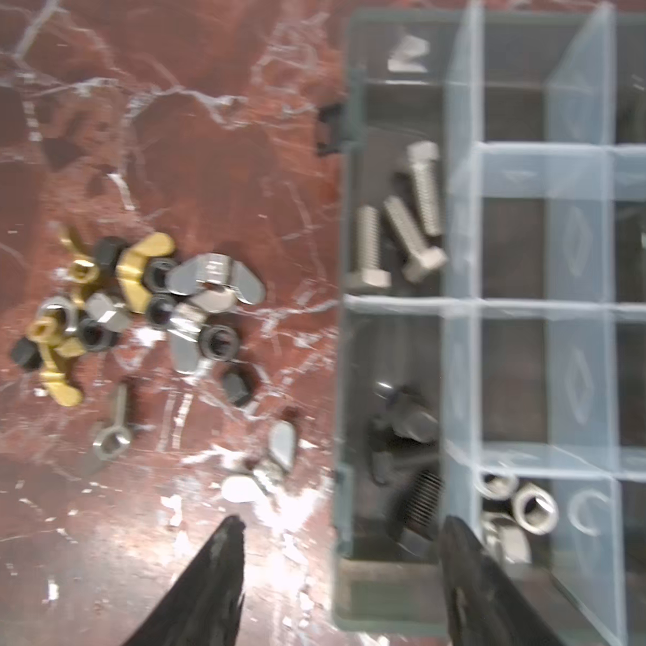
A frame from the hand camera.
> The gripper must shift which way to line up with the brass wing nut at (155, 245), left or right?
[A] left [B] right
A
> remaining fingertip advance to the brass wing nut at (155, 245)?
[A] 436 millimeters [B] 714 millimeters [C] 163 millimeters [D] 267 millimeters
C
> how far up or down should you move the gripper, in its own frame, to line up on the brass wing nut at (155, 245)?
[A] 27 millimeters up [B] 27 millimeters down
A
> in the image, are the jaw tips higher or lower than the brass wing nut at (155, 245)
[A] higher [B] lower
B
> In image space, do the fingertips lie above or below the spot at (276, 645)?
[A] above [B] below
A
